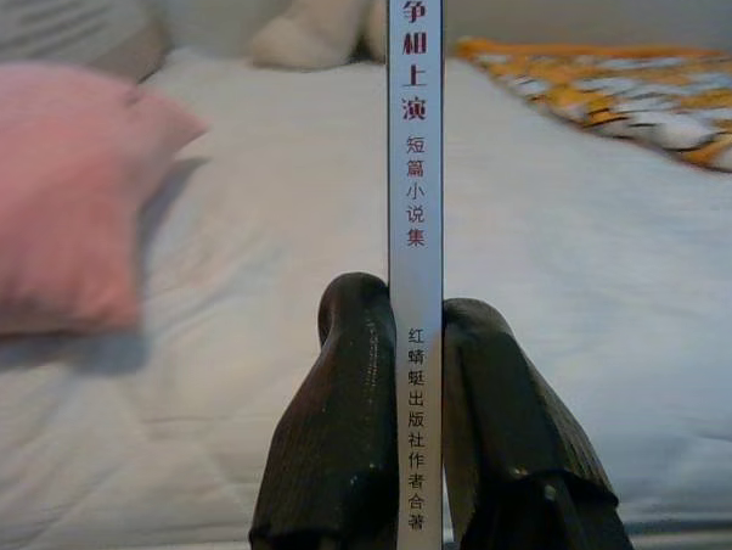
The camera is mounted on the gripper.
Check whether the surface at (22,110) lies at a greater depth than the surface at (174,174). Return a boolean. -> False
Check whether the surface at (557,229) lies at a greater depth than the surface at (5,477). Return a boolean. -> True
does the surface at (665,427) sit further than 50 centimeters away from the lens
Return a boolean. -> False
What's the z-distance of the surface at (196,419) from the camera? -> Approximately 34.2 centimeters.
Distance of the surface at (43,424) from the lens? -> Approximately 33.3 centimeters.
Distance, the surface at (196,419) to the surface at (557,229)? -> Approximately 41.2 centimeters.
